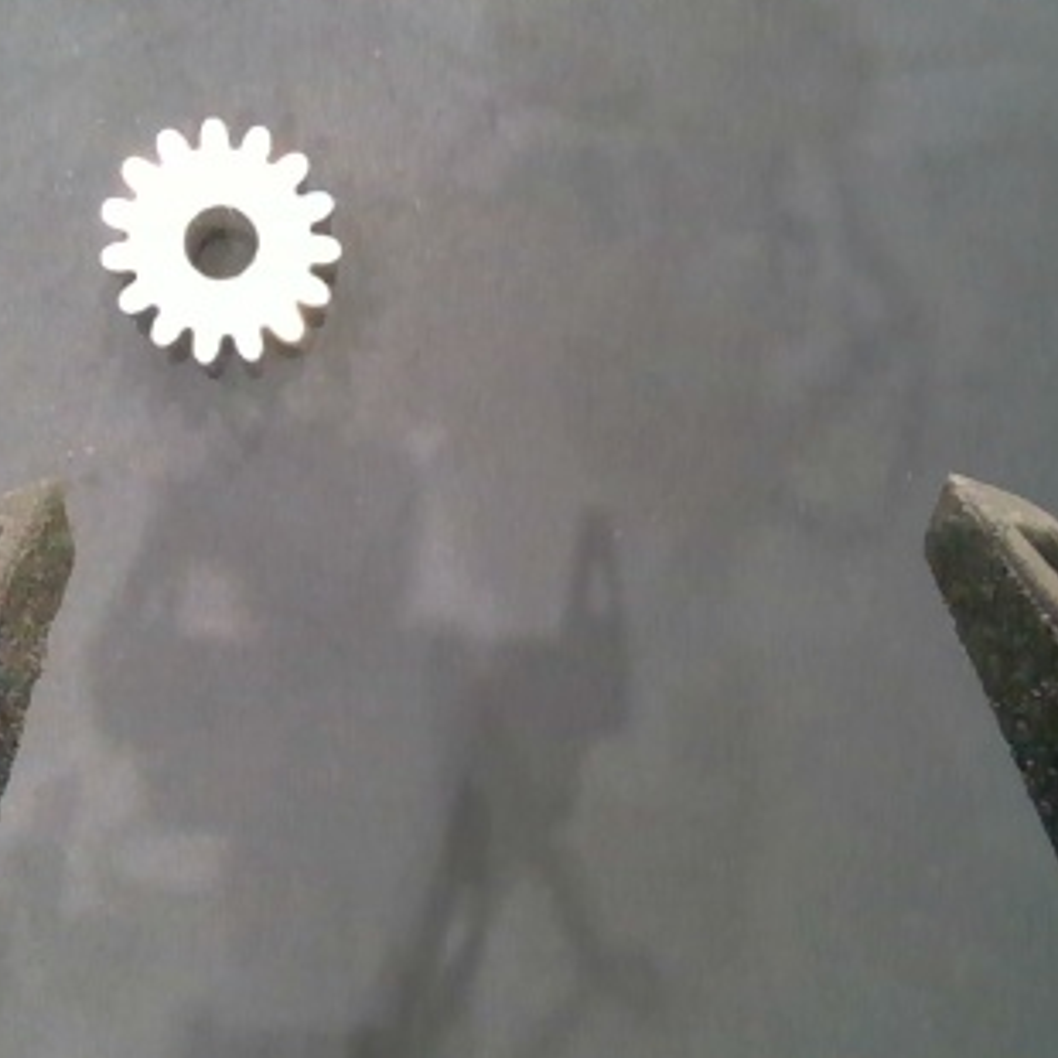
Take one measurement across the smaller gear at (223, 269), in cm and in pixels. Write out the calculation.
True size ≈ 4.6 cm
Edge pixels: (203, 125), (235, 351)
Size in the image = √((235 - 203)² + (351 - 125)²) = 228 px
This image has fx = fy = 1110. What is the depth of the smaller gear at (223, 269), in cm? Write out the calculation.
Depth = focal length · true size / size in the image = 1110 · 4.6 / 228 = 22.4 cm
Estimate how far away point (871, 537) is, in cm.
27.7
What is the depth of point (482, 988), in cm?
28.2
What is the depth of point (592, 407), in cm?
26.9
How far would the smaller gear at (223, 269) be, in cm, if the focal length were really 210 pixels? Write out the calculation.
Depth = focal length · true size / size in the image = 210 · 4.6 / 228 = 4.2 cm
